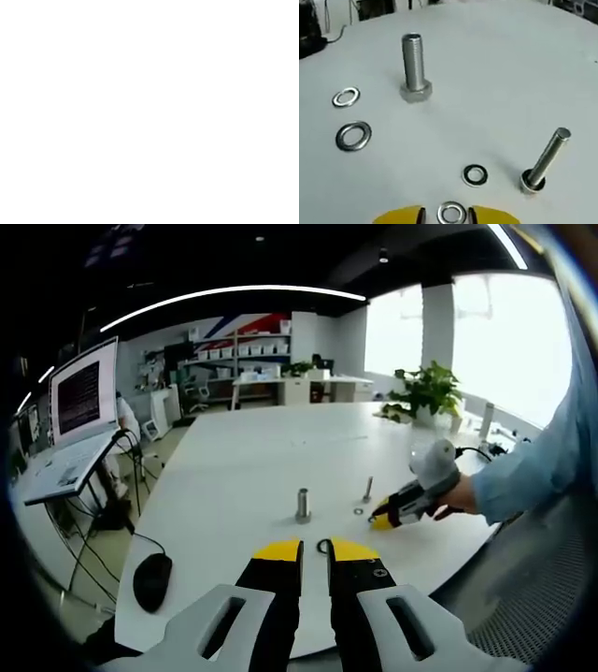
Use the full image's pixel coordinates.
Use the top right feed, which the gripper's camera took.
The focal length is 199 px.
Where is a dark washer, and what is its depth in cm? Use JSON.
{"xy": [475, 174], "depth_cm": 14.2}
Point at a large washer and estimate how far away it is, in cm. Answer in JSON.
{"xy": [353, 136], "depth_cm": 17.1}
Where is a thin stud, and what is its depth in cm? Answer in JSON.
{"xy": [544, 159], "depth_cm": 10.5}
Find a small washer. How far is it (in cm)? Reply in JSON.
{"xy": [346, 96], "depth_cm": 21.5}
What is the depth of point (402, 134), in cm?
17.3
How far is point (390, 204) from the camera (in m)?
0.126
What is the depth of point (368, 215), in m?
0.119
